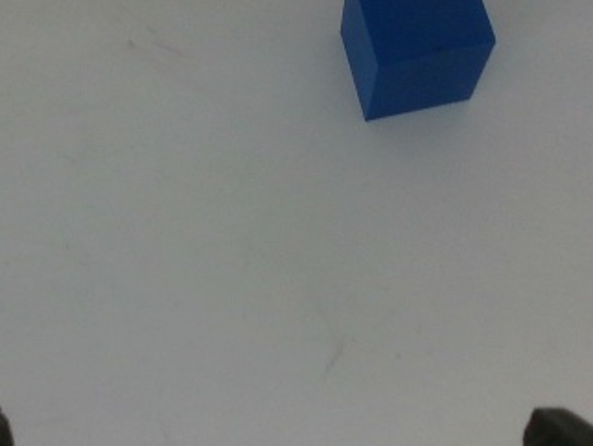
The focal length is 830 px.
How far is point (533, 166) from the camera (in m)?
0.379
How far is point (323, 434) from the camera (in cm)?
34.7
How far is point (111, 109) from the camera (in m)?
0.405
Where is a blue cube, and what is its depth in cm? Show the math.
Location: (415, 28)
Opposite edges: (345, 46), (488, 16)
Apparent size = sqrt((488 - 345)**2 + (46 - 16)**2) = 146 px
Physical size ~ 6.5 cm
Depth = focal length * physical size / apparent size = 830 * 6.5 / 146 = 37.0 cm
